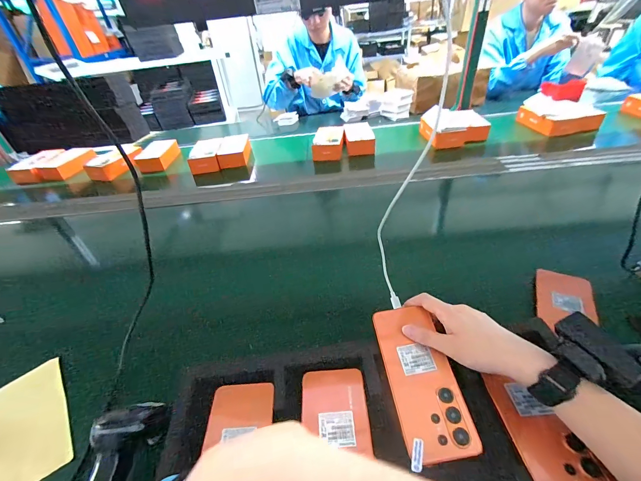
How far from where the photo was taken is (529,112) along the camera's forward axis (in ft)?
3.529

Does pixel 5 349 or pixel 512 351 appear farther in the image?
pixel 5 349

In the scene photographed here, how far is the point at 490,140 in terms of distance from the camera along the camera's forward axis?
55.49 inches

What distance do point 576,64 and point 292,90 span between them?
1.250 m

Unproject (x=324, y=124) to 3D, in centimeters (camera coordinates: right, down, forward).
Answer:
(2.1, -60.4, 153.2)

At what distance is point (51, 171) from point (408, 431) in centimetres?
145.6

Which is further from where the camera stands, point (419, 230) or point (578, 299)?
point (419, 230)

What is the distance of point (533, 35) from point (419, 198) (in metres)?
0.892

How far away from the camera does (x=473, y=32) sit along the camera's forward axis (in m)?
1.047

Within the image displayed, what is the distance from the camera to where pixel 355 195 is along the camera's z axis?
1.332 metres

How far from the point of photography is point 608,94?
1297 millimetres

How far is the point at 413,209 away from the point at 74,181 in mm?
1483

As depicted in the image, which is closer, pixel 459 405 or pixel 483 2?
pixel 459 405

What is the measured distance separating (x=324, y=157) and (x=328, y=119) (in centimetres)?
59.7

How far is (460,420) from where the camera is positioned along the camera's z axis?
1.049 ft

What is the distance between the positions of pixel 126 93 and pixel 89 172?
557 millimetres

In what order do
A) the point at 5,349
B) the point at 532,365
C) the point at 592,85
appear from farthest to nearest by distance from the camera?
the point at 592,85 → the point at 5,349 → the point at 532,365

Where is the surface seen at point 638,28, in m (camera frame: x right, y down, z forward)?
(1.530, -1.019, 1.414)

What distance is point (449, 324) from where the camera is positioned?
0.361 m

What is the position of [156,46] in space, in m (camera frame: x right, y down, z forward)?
(-1.091, -1.286, 1.954)

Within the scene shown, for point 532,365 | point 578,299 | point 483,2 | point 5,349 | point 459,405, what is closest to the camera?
point 532,365

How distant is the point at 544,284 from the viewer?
19.73 inches

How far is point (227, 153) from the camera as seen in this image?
40.85 inches
